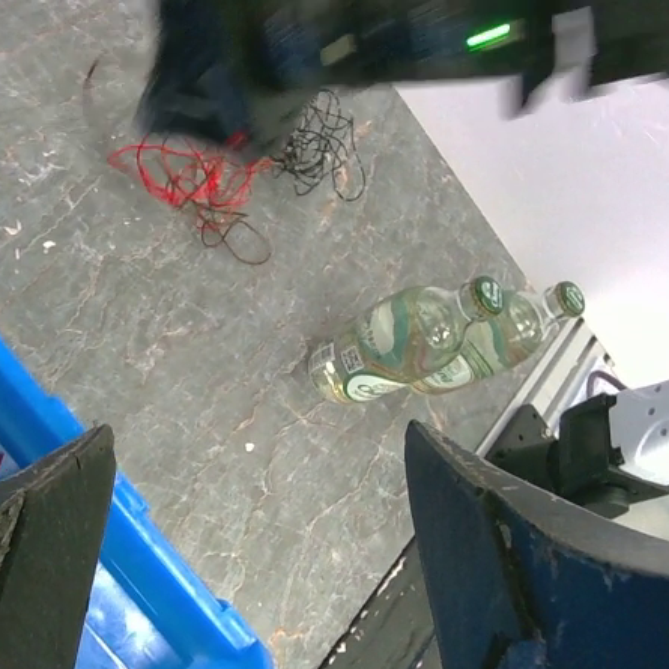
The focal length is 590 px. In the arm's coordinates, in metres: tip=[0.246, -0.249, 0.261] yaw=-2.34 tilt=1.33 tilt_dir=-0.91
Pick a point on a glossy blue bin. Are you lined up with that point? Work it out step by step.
Glossy blue bin: at (169, 654)
Spot straight below the gripper: (54, 548)
Gap right in the image ≈ 0.076 m
Gap up in the image ≈ -0.059 m
Image right, in the arm's axes = (cos(yaw), sin(yaw)) = (cos(-2.34), sin(-2.34)) = (-0.696, -0.718)
Image up, in the arm's axes = (-sin(yaw), cos(yaw)) = (0.718, -0.696)
Move = gap right · image right + gap up · image up = 0.076 · (-0.696, -0.718) + (-0.059) · (0.718, -0.696) = (-0.095, -0.014) m
Goal = tip + move = (0.246, -0.249) + (-0.095, -0.014) = (0.151, -0.263) m
Length of the move = √((-0.095)² + (-0.014)²) = 0.096 m
Lined up (within 0.02 m)? 0.096 ≥ 0.02, so no
